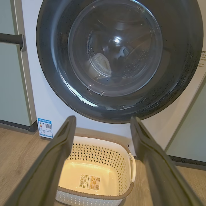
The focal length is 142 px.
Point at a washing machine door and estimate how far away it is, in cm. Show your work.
Location: (177, 57)
Edge pixels: (39, 61), (199, 61)
Apparent size = 199 - 39 = 160 px
Real size ≈ 48.5 cm
Depth = focal length * real size / apparent size = 142 * 48.5 / 160 = 43.0 cm
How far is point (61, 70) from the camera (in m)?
0.51
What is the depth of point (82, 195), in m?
0.41
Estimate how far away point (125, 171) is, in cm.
54.3
